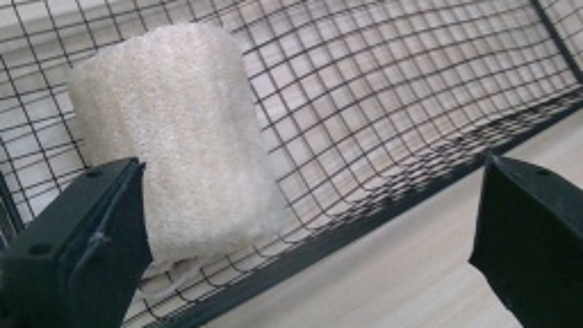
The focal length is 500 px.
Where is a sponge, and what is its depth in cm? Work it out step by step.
Pixel: (162, 96)
Edge pixels: (143, 38), (209, 256)
Size in pixels = √((209 - 143)² + (256 - 38)²) = 228 px
Physical size ≈ 7.6 cm
Distance from the camera = focal length · physical size / size in pixels = 500 · 7.6 / 228 = 16.7 cm
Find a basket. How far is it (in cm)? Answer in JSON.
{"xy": [440, 10], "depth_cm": 31.6}
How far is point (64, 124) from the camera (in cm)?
21.0
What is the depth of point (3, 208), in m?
0.19
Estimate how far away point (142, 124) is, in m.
0.16
